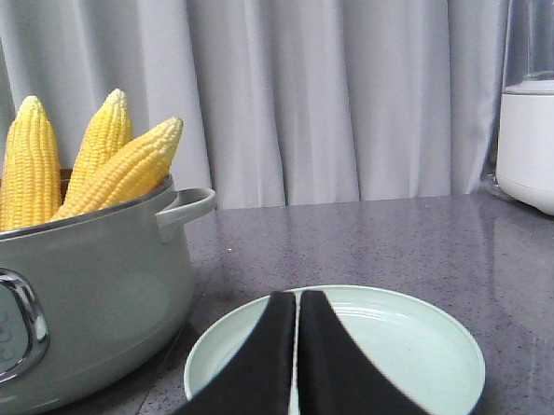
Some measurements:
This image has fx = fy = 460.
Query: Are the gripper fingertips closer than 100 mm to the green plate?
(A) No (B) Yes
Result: A
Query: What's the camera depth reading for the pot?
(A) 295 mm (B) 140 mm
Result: A
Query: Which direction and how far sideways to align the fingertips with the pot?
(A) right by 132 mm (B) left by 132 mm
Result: B
